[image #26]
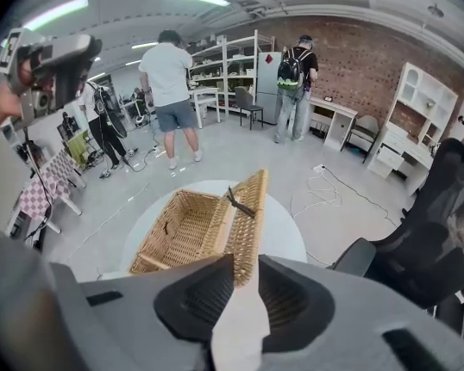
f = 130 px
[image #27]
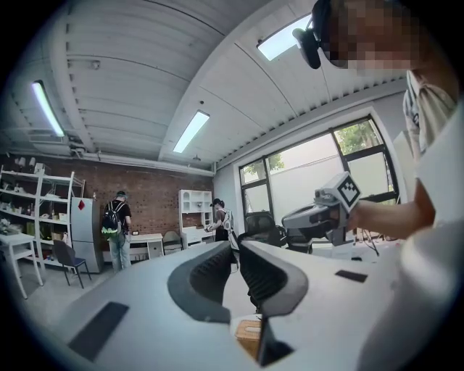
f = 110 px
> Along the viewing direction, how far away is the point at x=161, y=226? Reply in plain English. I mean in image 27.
Approximately 2.50 m.
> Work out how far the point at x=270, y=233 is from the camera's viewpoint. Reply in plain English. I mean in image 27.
It's roughly 1.03 m from the lens.
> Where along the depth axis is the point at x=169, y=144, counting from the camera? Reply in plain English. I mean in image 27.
Roughly 2.37 m.
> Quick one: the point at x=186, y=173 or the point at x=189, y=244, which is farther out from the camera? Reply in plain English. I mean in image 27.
It would be the point at x=186, y=173.
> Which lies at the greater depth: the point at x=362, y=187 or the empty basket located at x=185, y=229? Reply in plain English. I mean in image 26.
The point at x=362, y=187.
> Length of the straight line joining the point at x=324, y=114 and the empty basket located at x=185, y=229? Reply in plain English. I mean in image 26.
Around 3.09 m.
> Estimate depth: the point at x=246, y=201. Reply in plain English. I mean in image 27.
About 3.22 m from the camera.
